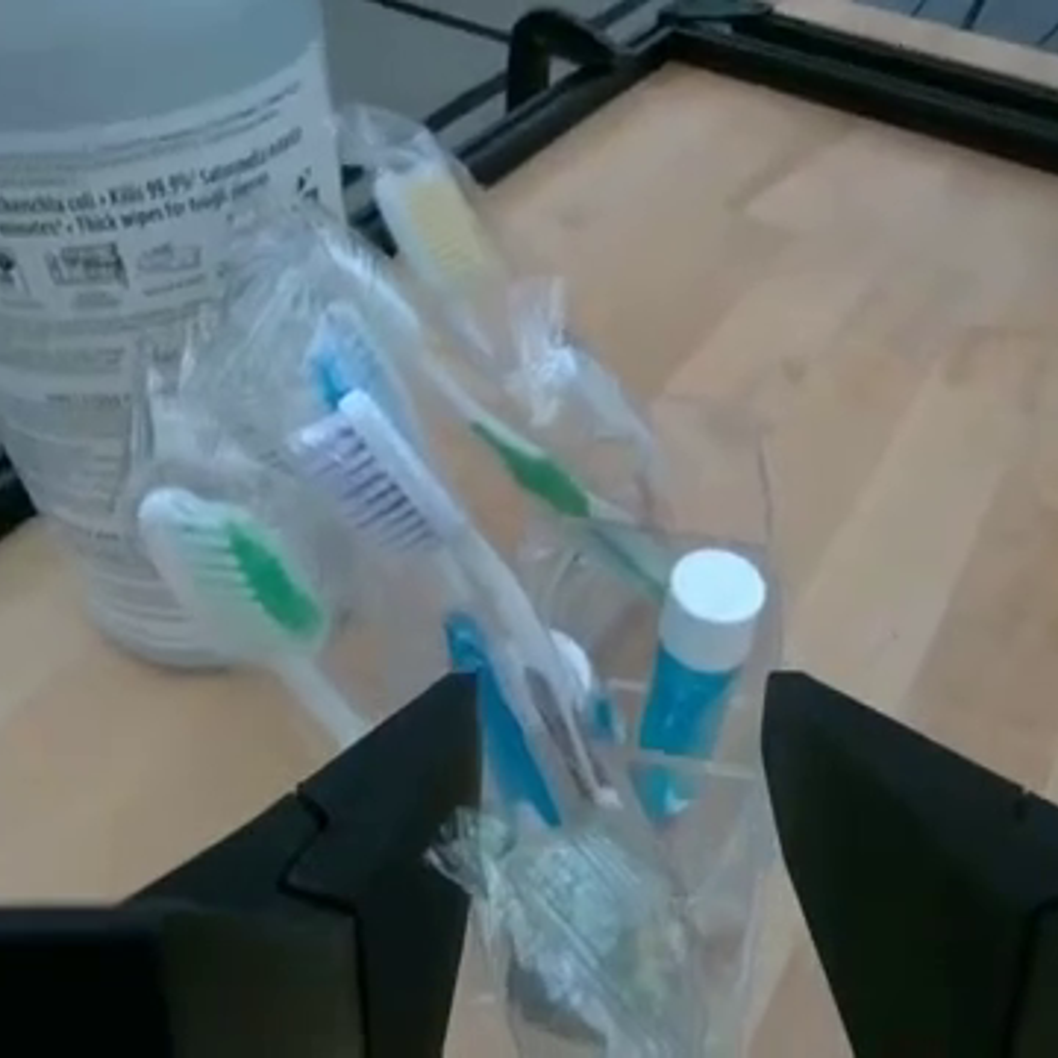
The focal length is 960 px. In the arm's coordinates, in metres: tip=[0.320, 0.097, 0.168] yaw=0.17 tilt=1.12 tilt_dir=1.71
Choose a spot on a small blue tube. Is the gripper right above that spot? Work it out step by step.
Small blue tube: at (680, 674)
Spot straight below the gripper: below the image
Error right in the image: about 0.031 m
Error up in the image: about 0.075 m
Image right, in the arm's axes = (cos(yaw), sin(yaw)) = (cos(0.17), sin(0.17)) = (0.986, 0.169)
Image up, in the arm's axes = (-sin(yaw), cos(yaw)) = (-0.169, 0.986)
Move = error right * image right + error up * image up = 0.031 * (0.986, 0.169) + 0.075 * (-0.169, 0.986) = (0.018, 0.079) m
New position = tip + move = (0.320, 0.097) + (0.018, 0.079) = (0.338, 0.176) m
Distance to move = sqrt(0.018^2 + 0.079^2) = 0.081 m
Lined up (within 0.02 m)? 0.081 >= 0.02, so no
